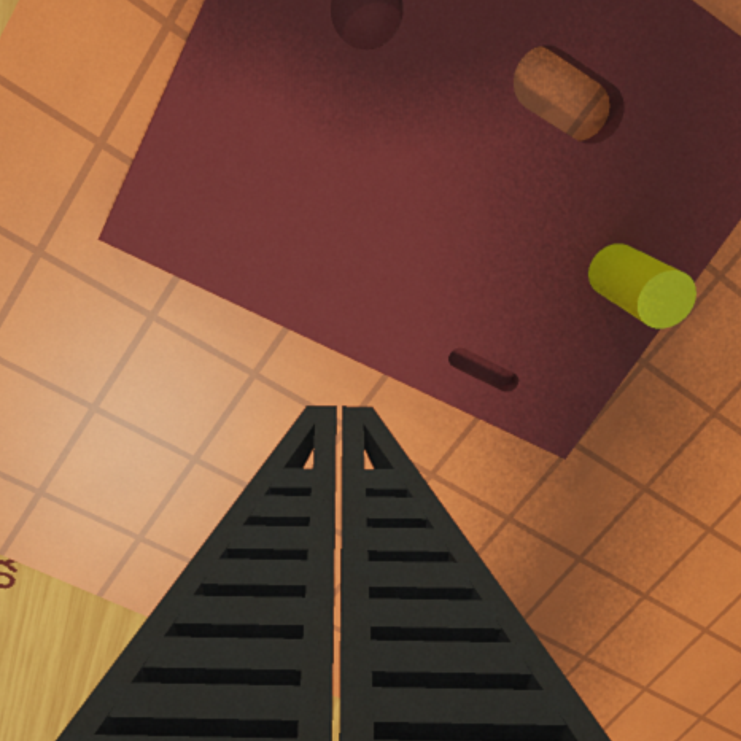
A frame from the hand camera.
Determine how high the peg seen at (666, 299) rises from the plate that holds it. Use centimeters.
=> about 2.9 cm
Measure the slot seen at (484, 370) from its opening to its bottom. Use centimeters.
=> about 0.5 cm
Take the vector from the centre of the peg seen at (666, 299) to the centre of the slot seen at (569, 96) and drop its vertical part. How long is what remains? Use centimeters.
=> about 5.4 cm
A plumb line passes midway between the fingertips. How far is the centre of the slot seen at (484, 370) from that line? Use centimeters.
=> about 6.8 cm
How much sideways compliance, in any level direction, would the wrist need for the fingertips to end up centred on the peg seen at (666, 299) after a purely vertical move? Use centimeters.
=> about 9.6 cm
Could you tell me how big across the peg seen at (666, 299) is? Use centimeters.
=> about 1.6 cm
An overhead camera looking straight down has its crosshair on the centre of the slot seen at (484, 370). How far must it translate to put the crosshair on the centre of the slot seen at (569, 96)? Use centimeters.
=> about 8.3 cm
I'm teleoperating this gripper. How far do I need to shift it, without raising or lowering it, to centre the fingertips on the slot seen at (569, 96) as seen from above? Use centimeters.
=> about 8.8 cm
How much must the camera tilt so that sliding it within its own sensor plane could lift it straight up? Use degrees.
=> about 64°
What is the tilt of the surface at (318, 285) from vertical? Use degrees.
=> about 90°
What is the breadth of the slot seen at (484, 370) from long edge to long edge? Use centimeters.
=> about 0.7 cm
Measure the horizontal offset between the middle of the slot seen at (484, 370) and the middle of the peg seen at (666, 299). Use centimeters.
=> about 5.0 cm
